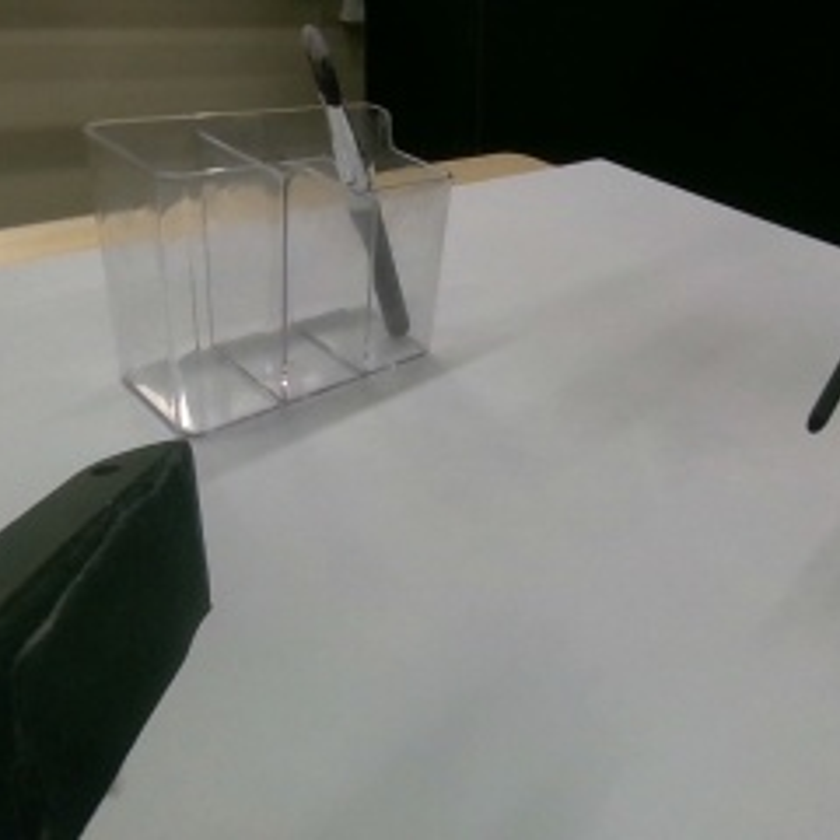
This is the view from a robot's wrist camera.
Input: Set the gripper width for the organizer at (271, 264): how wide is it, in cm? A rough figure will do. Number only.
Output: 13
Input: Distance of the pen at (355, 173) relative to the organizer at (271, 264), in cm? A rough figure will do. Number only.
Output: 6
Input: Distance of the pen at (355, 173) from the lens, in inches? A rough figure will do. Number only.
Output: 12
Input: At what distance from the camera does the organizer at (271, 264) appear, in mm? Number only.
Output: 269
